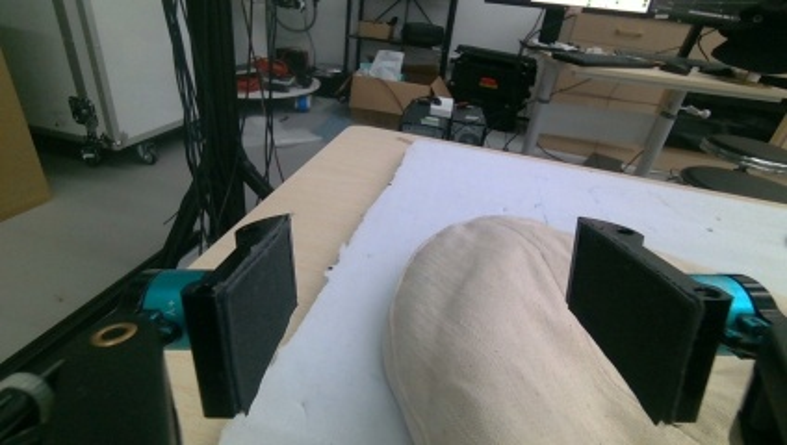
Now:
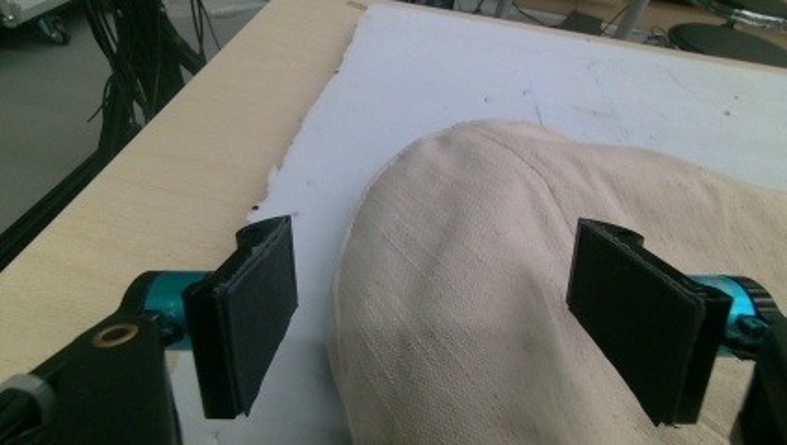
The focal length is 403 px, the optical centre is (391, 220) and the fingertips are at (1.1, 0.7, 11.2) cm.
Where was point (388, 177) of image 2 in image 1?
[430, 245]
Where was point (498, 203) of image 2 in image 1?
[504, 257]
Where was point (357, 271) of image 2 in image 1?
[407, 299]
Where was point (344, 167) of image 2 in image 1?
[395, 247]
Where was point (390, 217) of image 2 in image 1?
[431, 267]
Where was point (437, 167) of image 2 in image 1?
[464, 240]
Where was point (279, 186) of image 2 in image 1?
[347, 256]
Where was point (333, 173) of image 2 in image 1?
[387, 250]
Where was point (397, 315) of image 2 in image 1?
[435, 317]
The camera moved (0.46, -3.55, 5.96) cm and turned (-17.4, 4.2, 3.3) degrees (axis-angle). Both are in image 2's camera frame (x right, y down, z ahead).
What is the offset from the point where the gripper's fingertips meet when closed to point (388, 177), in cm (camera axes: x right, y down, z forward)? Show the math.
Same point in image 1: (430, 245)
Lens distortion: small
With the camera's turn undone = (430, 245) rotated by (17.4, -4.2, -3.3) degrees = (399, 119)
Disparity in y = 119 - 177 = -58 px
Pixels from centre = 119 - 220 = -101 px
Depth = (focal length × move down - pixels from centre × move ahead) / disparity = (403 × (-3.55) - (-101) × 5.96) / (-58) = (-1430.65 - (-601.96)) / (-58) = -828.69 / (-58) = 14.3 cm
Right of the camera = (x - centre x) × depth / focal length = (388 - 391) × 14.3 / 403 = -0.1 cm
Down from the camera = (y - centre y) × depth / focal length = (177 - 220) × 14.3 / 403 = -1.5 cm
From the fingertips = (right, down, depth) - fingertips = (-0.1, -1.5, 14.3) - (1.1, 0.7, 11.2) = (-1.2, -2.2, 3.1) cm
Between the fingers? no
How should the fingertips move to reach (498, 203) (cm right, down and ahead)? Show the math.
Same point in image 1: (504, 257)
Lens distortion: small
With the camera's turn undone = (504, 257) rotated by (17.4, -4.2, -3.3) degrees = (473, 128)
Disparity in y = 128 - 203 = -75 px
Pixels from centre = 128 - 220 = -92 px
Depth = (focal length × move down - pixels from centre × move ahead) / disparity = (403 × (-3.55) - (-92) × 5.96) / (-75) = (-1430.65 - (-548.32)) / (-75) = -882.33 / (-75) = 11.8 cm
Right of the camera = (x - centre x) × depth / focal length = (498 - 391) × 11.8 / 403 = 3.1 cm
Down from the camera = (y - centre y) × depth / focal length = (203 - 220) × 11.8 / 403 = -0.5 cm
From the fingertips = (right, down, depth) - fingertips = (3.1, -0.5, 11.8) - (1.1, 0.7, 11.2) = (2.0, -1.2, 0.6) cm
Between the fingers? maybe
